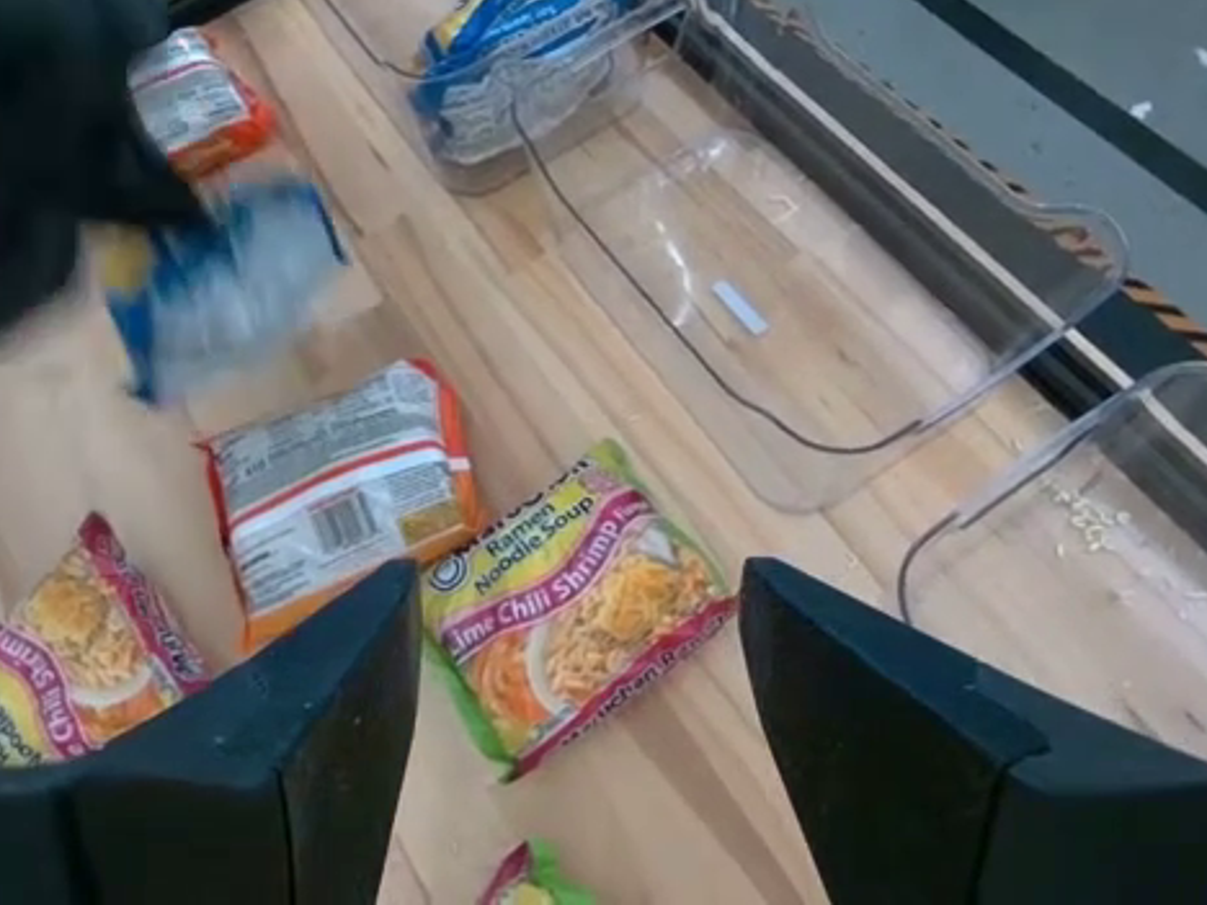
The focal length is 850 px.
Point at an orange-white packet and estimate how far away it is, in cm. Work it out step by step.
Pixel: (344, 491)
Edges: (226, 548), (465, 450)
Apparent span = √((465 - 226)² + (548 - 450)²) = 258 px
Real span ≈ 13.0 cm
Distance from the camera = focal length · real span / apparent span = 850 · 13.0 / 258 = 42.8 cm
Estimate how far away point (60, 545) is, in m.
0.475
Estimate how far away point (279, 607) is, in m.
0.413
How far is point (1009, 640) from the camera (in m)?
0.387
